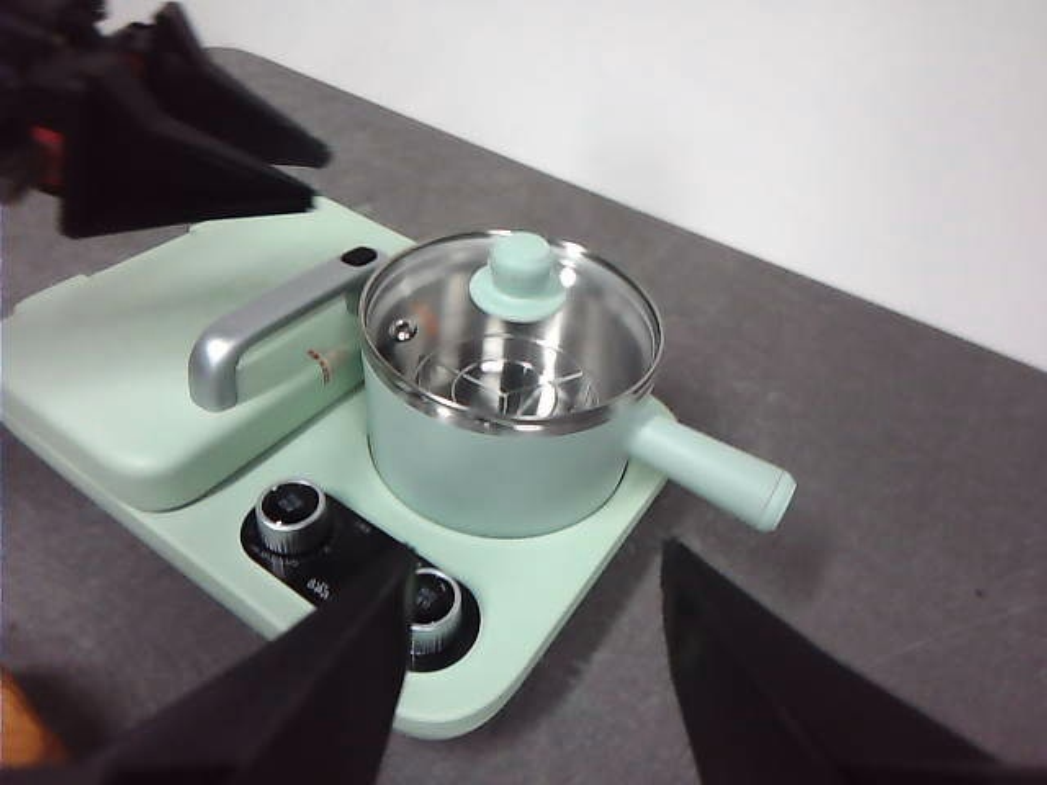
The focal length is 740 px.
Ignore everything else; how wide is the knob seen at x=292, y=507 (millimetres)?
31
What is the longest dimension of the lid seen at x=493, y=309 (millimetres)?
151
